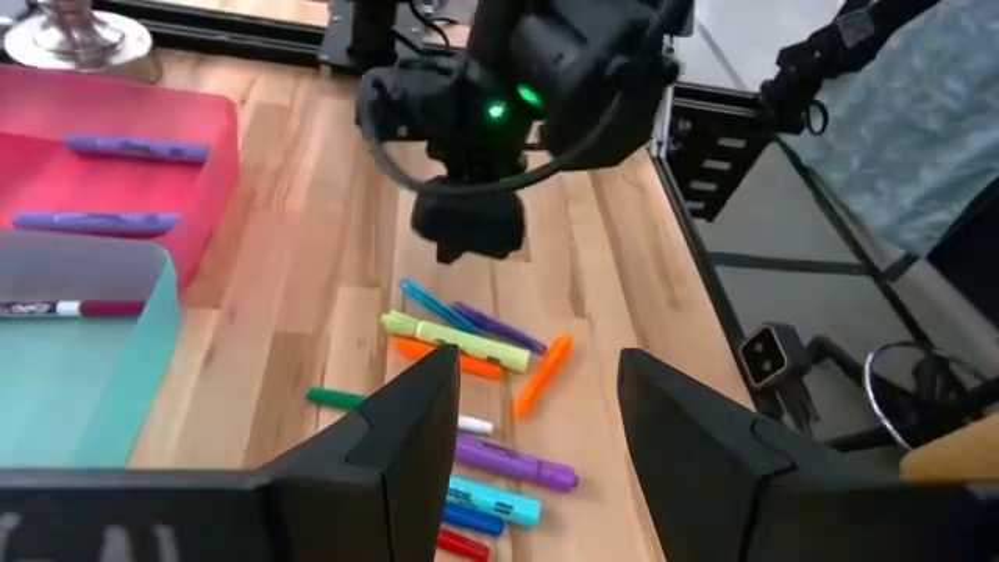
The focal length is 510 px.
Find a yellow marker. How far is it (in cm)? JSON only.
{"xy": [400, 325], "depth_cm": 40.6}
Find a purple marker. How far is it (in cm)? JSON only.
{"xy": [484, 455], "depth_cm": 35.0}
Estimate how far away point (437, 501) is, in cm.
8.6
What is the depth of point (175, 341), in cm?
37.0
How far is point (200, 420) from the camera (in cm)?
34.2
